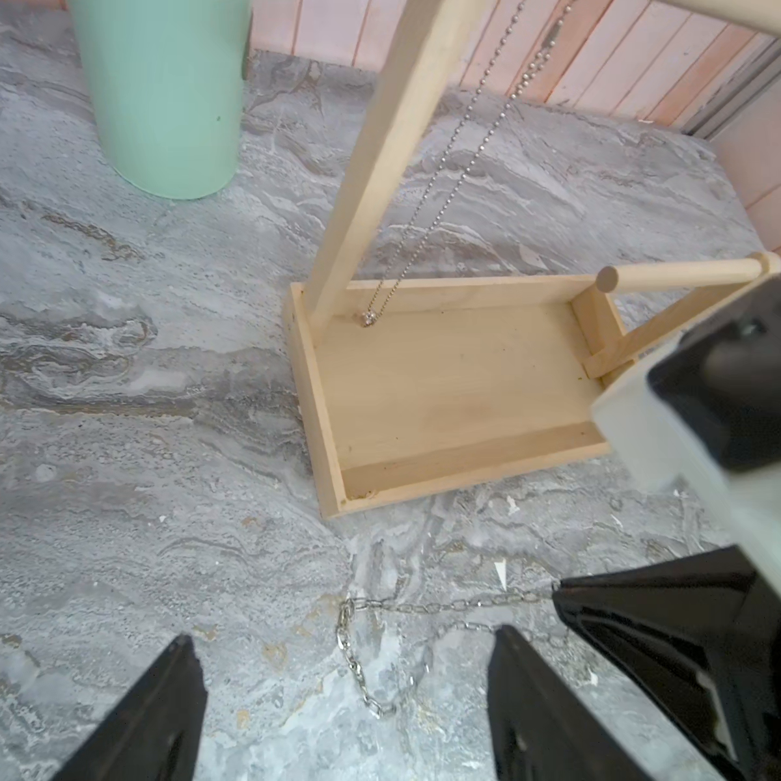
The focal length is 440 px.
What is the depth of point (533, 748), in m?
0.073
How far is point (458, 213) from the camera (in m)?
0.432
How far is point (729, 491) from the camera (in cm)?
9.7
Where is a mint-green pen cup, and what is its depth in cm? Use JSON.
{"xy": [162, 53], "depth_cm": 24.5}
